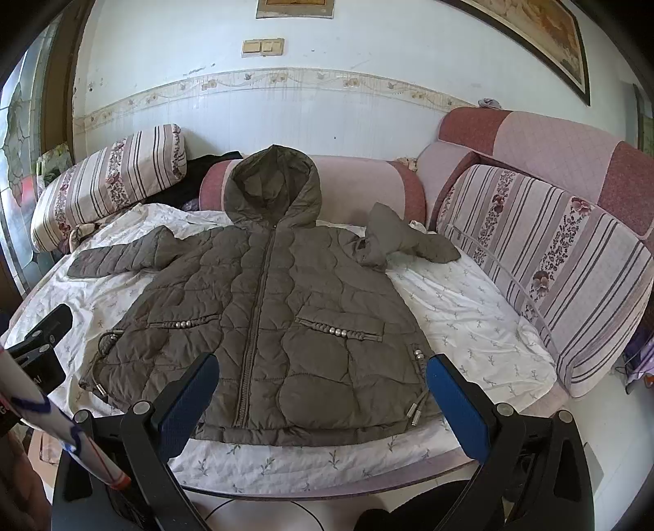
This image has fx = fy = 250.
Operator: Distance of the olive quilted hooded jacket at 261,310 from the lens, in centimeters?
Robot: The depth is 42.3 centimeters.
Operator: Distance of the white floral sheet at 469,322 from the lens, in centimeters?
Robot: The depth is 46.6 centimeters.
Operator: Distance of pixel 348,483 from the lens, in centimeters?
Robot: The depth is 23.6 centimeters.
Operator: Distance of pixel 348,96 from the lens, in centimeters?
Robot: The depth is 84.2 centimeters.
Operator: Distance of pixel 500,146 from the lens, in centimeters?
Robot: The depth is 55.9 centimeters.
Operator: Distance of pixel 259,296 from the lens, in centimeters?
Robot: The depth is 45.8 centimeters.
